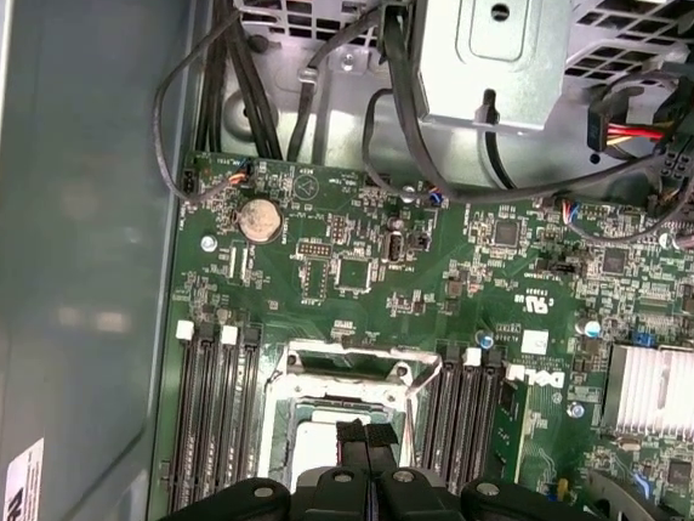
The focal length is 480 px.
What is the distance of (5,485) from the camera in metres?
0.118

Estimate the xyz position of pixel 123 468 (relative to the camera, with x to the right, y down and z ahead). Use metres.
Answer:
(-0.096, 0.089, 0.202)

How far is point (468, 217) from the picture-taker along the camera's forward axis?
24.2 centimetres

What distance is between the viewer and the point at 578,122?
0.841 feet

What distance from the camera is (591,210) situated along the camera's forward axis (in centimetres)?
24.6

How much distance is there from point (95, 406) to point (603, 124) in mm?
228

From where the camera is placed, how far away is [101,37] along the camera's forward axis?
13.8 centimetres

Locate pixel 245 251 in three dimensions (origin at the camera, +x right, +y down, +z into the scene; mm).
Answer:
(-50, -4, 235)

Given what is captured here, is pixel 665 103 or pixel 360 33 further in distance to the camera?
pixel 360 33

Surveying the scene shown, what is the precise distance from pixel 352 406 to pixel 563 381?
110 mm

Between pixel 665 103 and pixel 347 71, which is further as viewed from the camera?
pixel 347 71

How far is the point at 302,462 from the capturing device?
23.4cm

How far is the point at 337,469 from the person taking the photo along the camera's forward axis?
11.4 cm

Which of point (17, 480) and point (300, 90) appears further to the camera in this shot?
point (300, 90)

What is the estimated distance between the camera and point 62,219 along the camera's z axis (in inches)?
5.11

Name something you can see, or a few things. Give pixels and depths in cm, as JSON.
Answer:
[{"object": "motherboard", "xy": [432, 273], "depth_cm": 24.2}]

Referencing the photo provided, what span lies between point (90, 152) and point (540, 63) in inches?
5.71

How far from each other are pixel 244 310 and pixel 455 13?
0.519 feet
